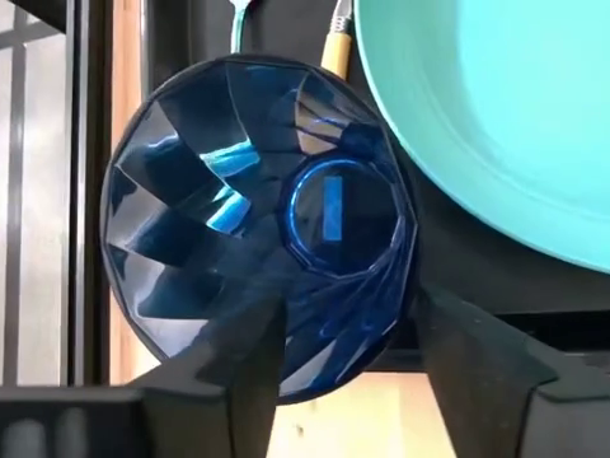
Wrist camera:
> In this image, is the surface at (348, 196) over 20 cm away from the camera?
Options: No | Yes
No
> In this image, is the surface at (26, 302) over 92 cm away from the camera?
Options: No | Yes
Yes
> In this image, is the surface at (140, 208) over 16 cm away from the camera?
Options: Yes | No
No
